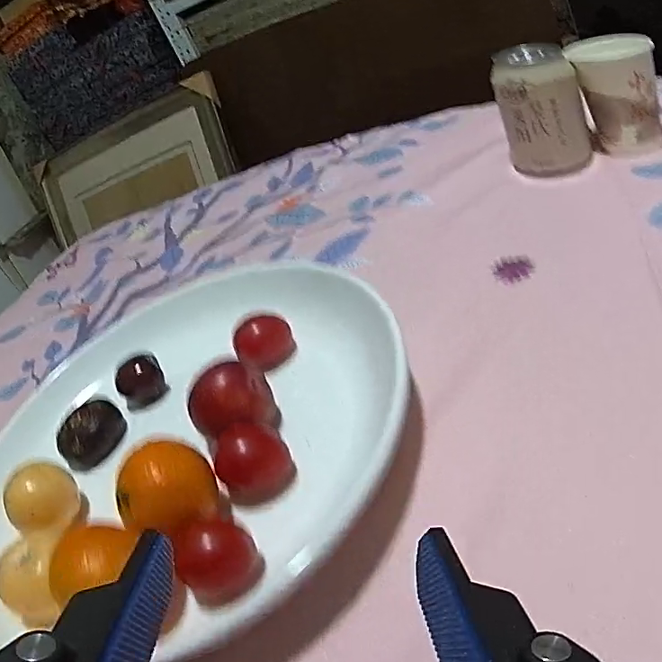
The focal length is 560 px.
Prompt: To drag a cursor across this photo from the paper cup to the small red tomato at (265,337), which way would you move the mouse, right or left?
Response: left

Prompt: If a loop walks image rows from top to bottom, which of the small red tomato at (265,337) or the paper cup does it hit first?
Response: the paper cup

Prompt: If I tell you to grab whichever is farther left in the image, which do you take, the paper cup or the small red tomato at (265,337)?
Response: the small red tomato

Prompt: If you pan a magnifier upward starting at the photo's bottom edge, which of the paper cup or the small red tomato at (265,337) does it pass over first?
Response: the small red tomato

